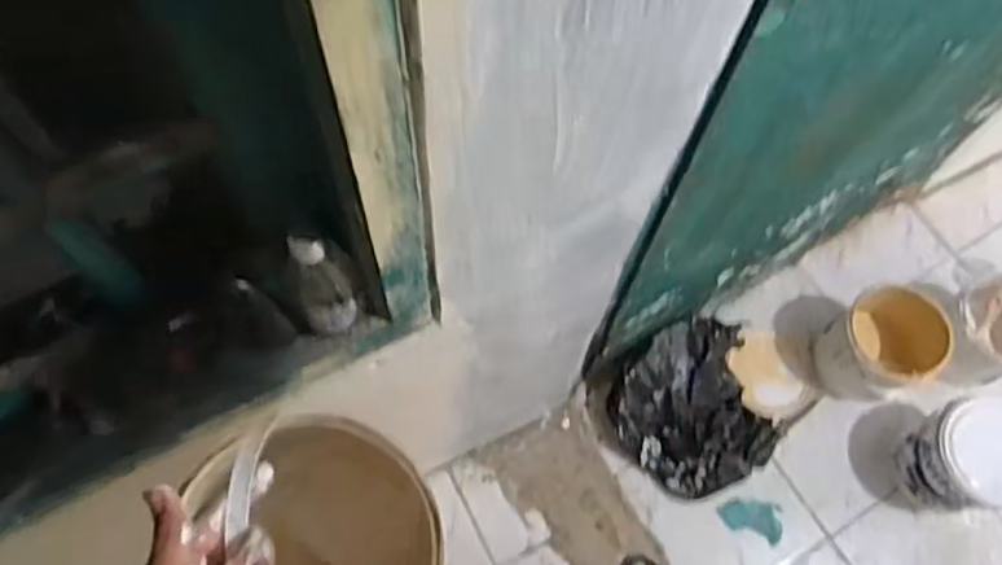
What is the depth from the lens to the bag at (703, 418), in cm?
154.5
